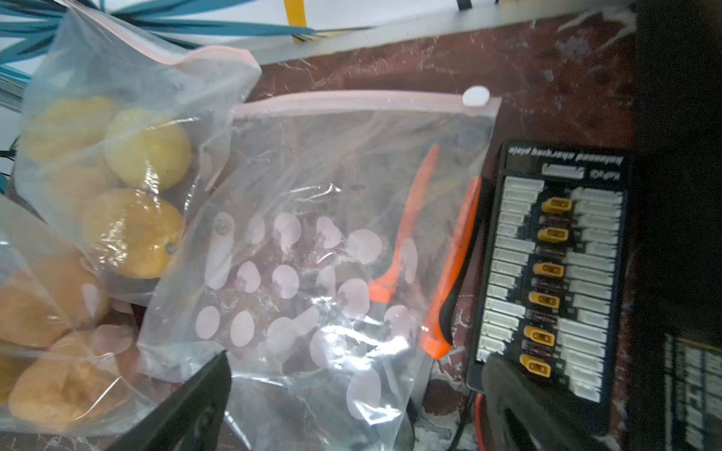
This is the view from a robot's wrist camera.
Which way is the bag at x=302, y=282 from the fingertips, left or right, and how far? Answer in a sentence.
The sideways correction needed to align the end effector with the bag at x=302, y=282 is 1.7 inches left.
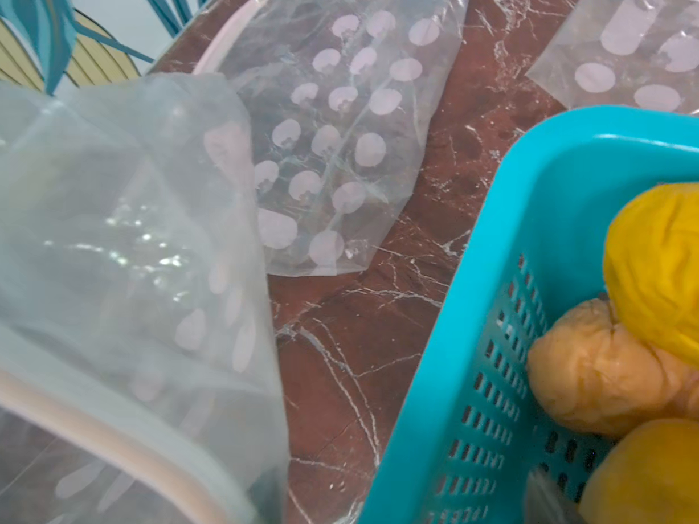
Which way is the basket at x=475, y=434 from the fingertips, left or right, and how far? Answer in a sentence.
The sideways correction needed to align the end effector with the basket at x=475, y=434 is 1.0 inches right.
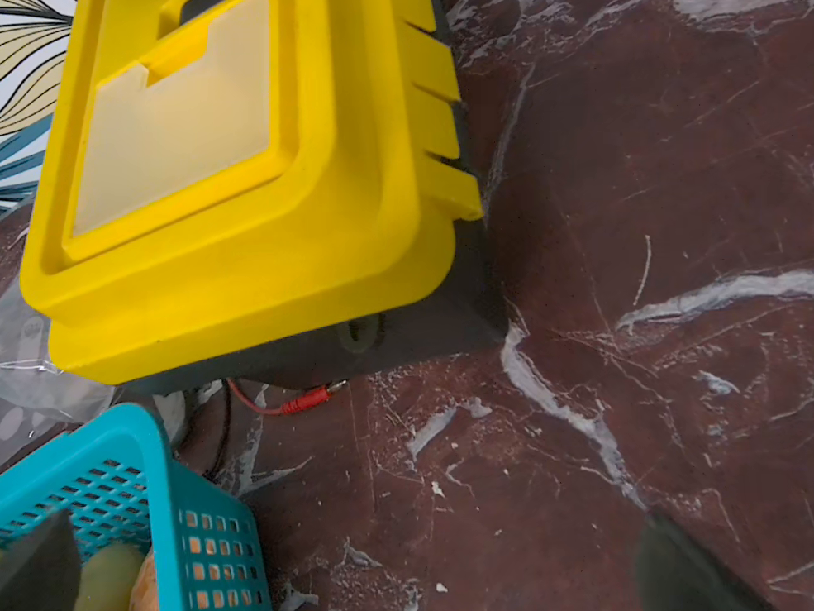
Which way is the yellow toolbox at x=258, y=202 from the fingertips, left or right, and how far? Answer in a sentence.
The sideways correction needed to align the end effector with the yellow toolbox at x=258, y=202 is 1.1 inches left.
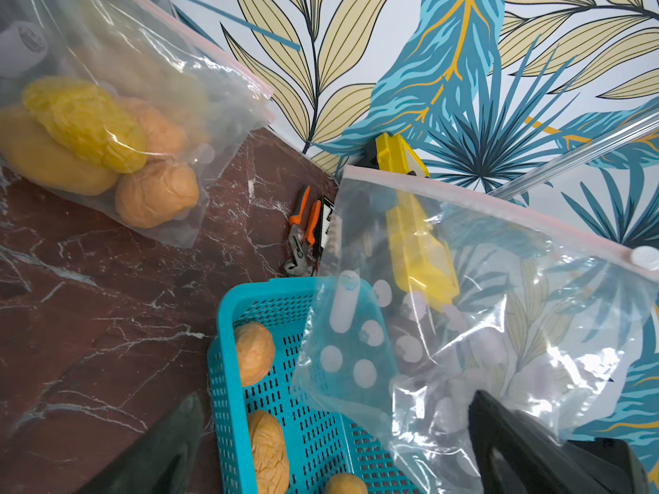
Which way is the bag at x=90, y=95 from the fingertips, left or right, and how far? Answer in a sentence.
The sideways correction needed to align the end effector with the bag at x=90, y=95 is 8.0 inches left.
